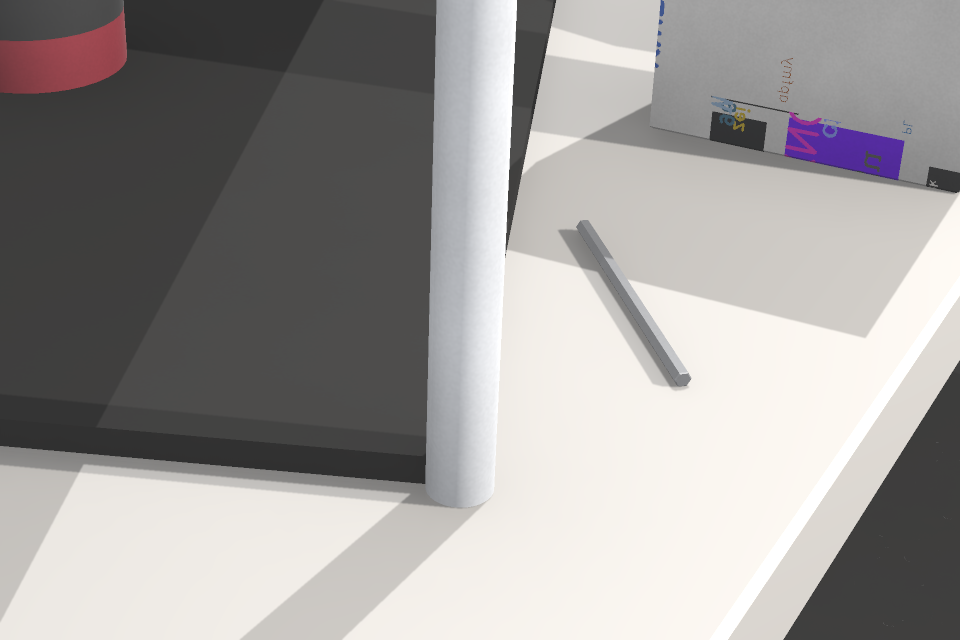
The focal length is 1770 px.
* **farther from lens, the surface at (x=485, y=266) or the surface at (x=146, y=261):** The surface at (x=146, y=261).
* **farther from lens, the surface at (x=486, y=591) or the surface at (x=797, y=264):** The surface at (x=797, y=264).
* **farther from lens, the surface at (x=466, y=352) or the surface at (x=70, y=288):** The surface at (x=70, y=288).
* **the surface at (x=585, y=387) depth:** 36.8 cm.
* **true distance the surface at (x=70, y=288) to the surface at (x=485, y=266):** 11.9 cm.
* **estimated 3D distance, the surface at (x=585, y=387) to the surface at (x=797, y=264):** 7.8 cm.
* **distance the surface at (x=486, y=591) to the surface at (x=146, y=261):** 13.0 cm.
